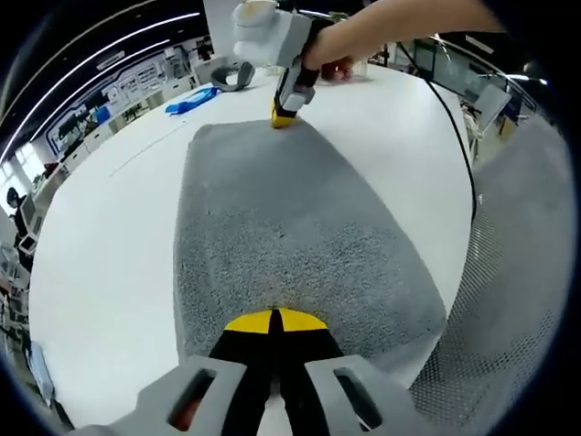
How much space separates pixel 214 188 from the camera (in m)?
0.20

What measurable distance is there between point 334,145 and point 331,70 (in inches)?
4.14

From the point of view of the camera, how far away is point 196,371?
46 millimetres

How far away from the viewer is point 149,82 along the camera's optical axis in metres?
3.18

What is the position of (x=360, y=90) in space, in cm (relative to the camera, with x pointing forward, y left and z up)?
(46.8, -21.7, 38.7)

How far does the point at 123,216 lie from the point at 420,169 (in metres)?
0.42

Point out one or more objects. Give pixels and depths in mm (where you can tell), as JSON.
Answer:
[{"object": "grey mesh chair", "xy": [510, 301]}, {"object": "white table", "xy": [106, 227]}, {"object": "cable", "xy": [458, 136]}, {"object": "grey towel", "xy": [291, 220], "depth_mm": 167}]

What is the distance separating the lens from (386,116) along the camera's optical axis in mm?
328

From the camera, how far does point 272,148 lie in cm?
23.6

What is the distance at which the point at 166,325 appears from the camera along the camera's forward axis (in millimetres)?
118

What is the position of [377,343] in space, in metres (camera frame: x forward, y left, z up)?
(0.102, -0.060, -0.084)

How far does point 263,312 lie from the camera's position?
102 mm

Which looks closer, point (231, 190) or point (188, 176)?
point (231, 190)

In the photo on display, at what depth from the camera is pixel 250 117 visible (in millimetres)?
345

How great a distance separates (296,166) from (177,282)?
16.9 centimetres

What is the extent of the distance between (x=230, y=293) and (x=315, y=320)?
0.07 metres

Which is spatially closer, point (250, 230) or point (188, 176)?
point (250, 230)

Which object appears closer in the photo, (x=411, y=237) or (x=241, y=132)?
(x=411, y=237)
